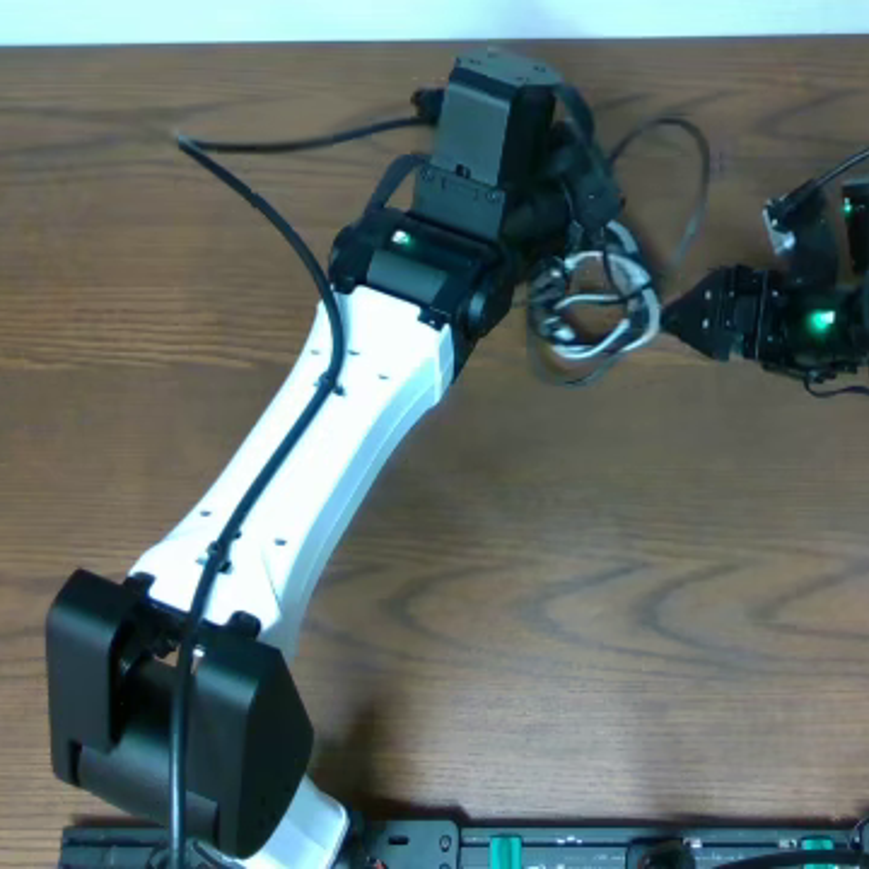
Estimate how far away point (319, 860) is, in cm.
66.1
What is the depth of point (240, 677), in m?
0.414
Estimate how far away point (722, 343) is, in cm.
77.3
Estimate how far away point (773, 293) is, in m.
0.766
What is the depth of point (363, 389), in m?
0.496
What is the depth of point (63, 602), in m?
0.426
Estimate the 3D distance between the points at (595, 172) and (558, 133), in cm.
3.2
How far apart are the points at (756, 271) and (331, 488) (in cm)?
40.0
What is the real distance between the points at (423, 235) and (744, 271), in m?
0.301
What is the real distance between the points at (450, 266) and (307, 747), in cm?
23.4
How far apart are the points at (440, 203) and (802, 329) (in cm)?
29.6
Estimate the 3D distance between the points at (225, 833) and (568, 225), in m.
0.392
